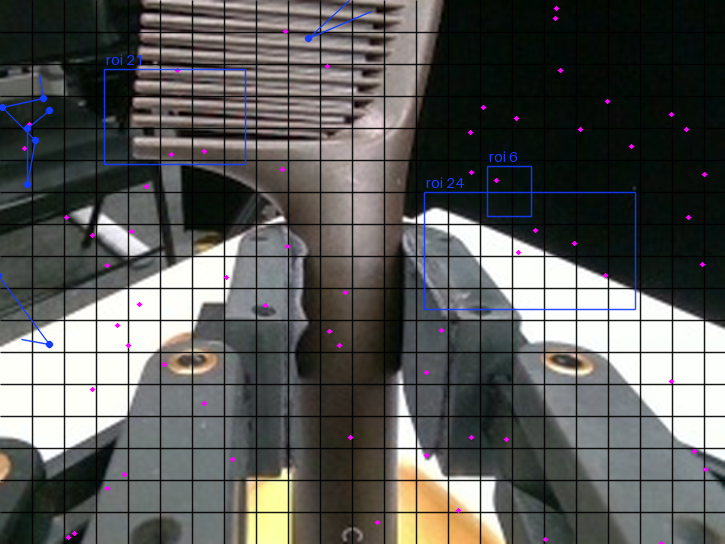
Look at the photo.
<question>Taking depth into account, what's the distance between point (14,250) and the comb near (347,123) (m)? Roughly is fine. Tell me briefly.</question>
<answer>Best guess: 1.62 metres.</answer>
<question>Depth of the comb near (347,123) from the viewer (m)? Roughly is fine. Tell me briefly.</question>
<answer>About 0.10 metres.</answer>
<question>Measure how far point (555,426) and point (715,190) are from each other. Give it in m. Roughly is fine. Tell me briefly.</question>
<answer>Straight line: 0.99 metres.</answer>
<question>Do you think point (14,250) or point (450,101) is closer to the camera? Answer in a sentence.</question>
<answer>Point (450,101) is nearer the lens.</answer>
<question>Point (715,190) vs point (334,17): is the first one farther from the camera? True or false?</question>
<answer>true</answer>
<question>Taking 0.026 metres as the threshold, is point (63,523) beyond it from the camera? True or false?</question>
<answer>true</answer>
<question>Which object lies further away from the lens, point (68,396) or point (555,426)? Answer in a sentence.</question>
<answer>My answer is point (68,396).</answer>
